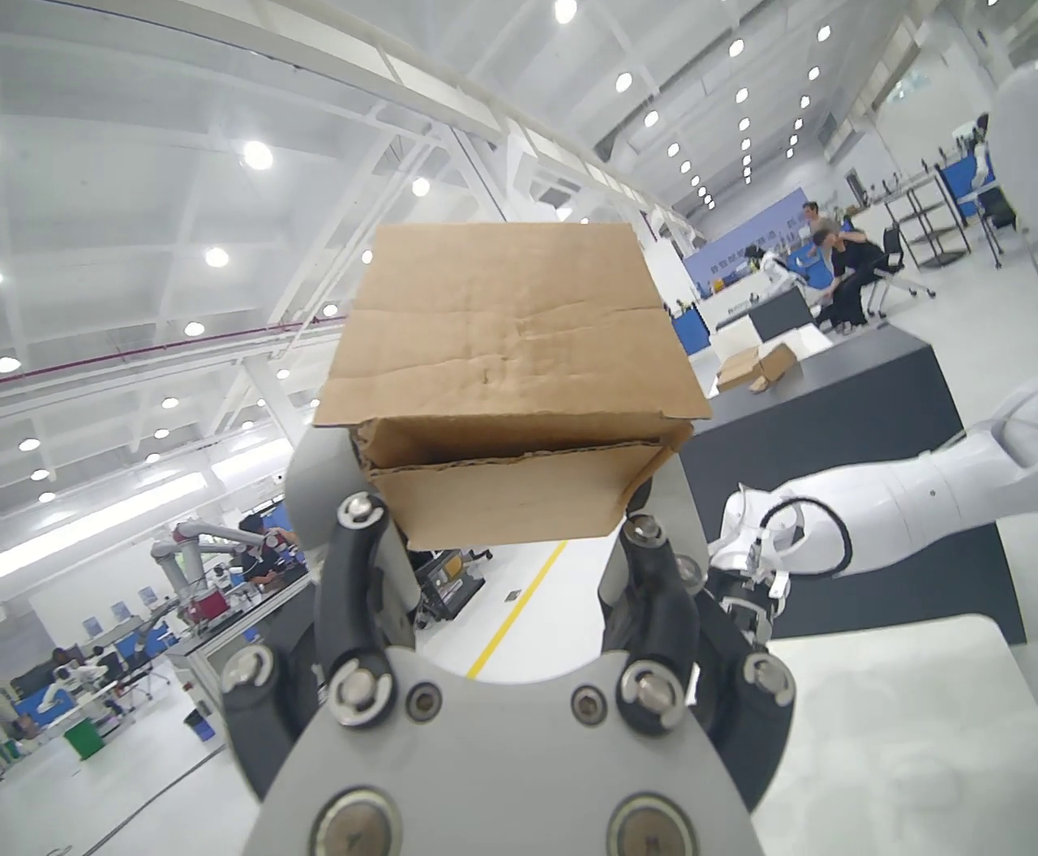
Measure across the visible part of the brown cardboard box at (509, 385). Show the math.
True size ≈ 8.6 cm
Edge pixels: (325, 388), (697, 383)
Size in pixels = √((697 - 325)² + (388 - 383)²) = 372 px
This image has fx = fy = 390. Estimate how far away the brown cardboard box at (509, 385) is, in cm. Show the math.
Distance = focal length · true size / size in pixels = 390 · 8.6 / 372 = 9.0 cm
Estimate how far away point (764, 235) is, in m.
5.742
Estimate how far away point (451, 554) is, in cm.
333.1
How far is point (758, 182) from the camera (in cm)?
666.0
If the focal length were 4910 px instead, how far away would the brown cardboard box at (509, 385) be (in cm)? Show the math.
Distance = focal length · true size / size in pixels = 4910 · 8.6 / 372 = 113.5 cm
